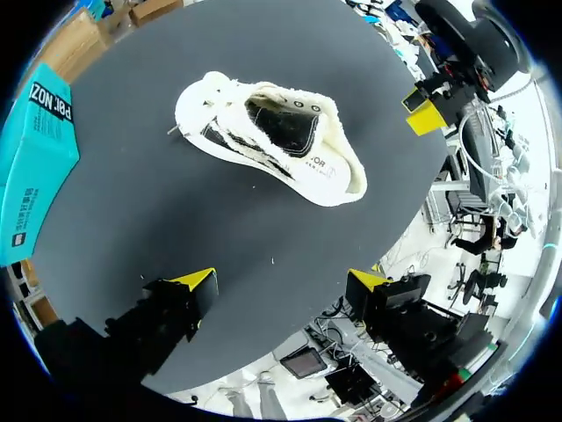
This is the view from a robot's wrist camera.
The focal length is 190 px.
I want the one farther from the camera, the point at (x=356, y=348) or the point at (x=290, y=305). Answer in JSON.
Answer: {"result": "point at (x=356, y=348)"}
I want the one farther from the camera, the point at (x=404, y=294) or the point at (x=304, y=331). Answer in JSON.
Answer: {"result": "point at (x=304, y=331)"}
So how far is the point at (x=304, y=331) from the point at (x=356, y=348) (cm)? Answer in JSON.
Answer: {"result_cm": 31.5}
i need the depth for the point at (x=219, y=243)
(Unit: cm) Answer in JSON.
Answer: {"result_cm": 22.5}
